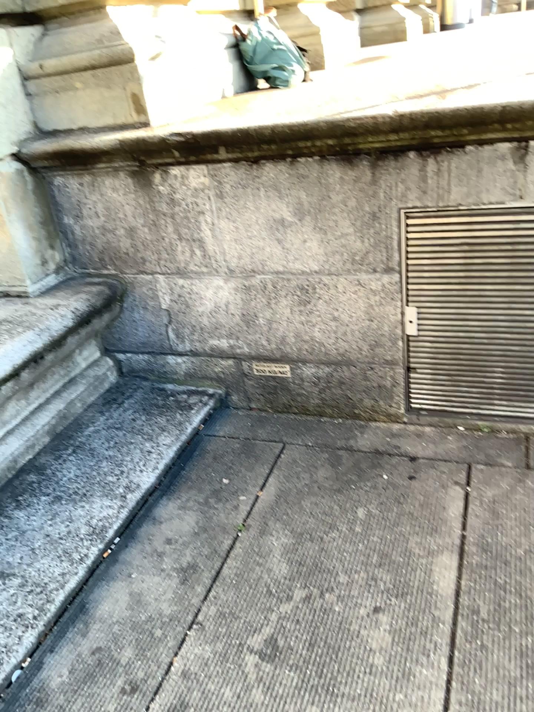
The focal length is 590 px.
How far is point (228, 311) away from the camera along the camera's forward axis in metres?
2.60

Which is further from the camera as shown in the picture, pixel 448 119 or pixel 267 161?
pixel 267 161

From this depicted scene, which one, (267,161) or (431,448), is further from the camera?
(431,448)

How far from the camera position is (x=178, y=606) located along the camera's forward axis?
1.86 m

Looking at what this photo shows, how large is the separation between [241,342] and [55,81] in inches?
52.9

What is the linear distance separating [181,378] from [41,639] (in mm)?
1367

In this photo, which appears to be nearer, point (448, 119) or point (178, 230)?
point (448, 119)

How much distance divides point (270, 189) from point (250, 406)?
1.03 meters

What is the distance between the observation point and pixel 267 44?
2984 millimetres

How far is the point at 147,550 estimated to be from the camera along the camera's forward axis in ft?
6.89

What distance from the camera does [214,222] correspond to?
7.92 ft

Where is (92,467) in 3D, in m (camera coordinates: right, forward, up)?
(-0.71, 2.39, -0.48)

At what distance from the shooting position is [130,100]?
2338 millimetres

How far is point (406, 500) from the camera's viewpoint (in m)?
2.14

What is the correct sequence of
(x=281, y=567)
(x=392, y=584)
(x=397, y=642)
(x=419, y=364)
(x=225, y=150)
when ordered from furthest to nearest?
1. (x=419, y=364)
2. (x=225, y=150)
3. (x=281, y=567)
4. (x=392, y=584)
5. (x=397, y=642)

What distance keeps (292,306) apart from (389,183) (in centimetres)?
65

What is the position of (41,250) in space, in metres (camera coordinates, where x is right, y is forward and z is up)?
(-0.97, 2.54, 0.42)

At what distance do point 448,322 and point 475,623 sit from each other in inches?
41.6

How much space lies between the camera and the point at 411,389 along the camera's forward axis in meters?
2.45

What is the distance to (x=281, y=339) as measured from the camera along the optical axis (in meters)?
2.56

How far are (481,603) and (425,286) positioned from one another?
1.10 m

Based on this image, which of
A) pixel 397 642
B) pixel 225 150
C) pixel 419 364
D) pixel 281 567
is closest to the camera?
pixel 397 642

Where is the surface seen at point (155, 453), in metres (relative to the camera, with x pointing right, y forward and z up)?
(-0.45, 2.43, -0.43)
